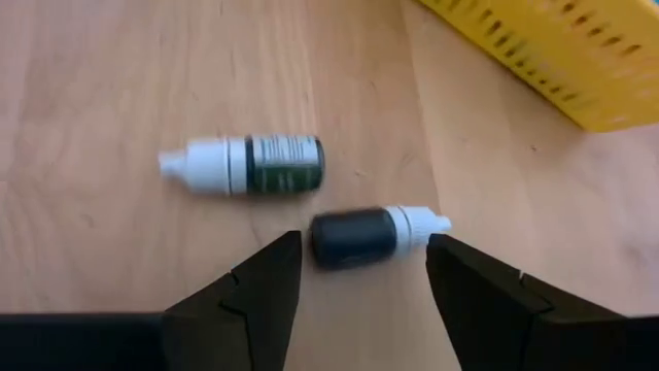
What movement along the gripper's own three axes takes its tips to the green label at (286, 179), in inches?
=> Left 0.9 in, up 0.9 in and back 0.2 in
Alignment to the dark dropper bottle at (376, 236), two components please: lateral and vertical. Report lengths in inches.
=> Right 0.1 in and up 0.3 in
